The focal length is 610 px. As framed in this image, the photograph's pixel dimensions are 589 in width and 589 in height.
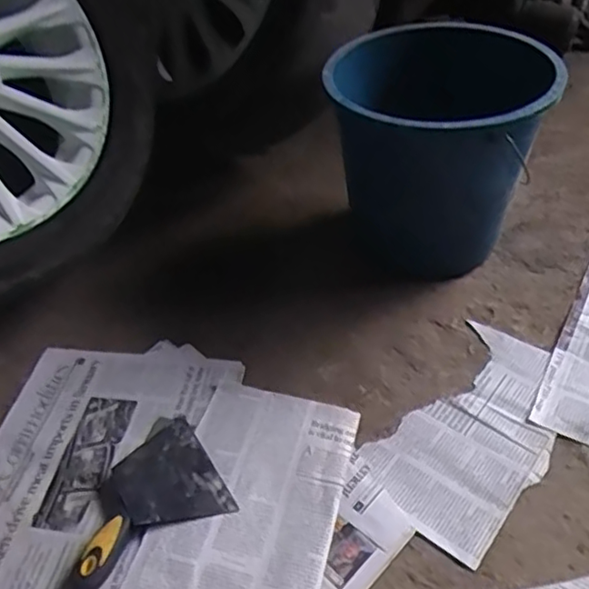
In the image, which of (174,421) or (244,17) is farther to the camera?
(244,17)

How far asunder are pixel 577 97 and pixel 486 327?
71.1 cm

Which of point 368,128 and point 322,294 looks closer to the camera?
point 368,128

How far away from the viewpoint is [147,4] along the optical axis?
940mm

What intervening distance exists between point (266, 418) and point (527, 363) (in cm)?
33.5

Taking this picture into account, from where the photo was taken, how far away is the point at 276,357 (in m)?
0.813

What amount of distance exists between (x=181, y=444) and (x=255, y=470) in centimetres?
9.5

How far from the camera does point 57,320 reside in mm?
934

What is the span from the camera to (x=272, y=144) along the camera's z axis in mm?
999

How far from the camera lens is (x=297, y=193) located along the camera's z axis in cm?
111.8

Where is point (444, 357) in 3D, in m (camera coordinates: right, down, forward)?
(0.193, 0.081, 0.788)

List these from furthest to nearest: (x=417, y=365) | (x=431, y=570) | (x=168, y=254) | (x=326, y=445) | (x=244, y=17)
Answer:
(x=168, y=254) > (x=244, y=17) > (x=417, y=365) > (x=326, y=445) > (x=431, y=570)

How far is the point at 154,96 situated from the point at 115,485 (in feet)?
1.727

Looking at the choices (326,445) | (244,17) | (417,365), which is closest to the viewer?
(326,445)

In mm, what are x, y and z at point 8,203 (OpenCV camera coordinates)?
(-352, -113, 755)

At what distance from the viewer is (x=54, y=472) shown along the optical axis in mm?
701

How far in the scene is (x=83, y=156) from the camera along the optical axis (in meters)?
0.818

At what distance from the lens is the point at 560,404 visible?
72.0cm

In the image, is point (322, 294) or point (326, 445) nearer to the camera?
point (326, 445)

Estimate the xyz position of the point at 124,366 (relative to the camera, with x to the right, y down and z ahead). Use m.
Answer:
(-0.224, 0.096, 0.813)

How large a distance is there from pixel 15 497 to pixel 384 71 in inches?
27.60

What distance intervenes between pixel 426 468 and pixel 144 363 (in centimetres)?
38.4

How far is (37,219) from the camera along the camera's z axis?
0.767m
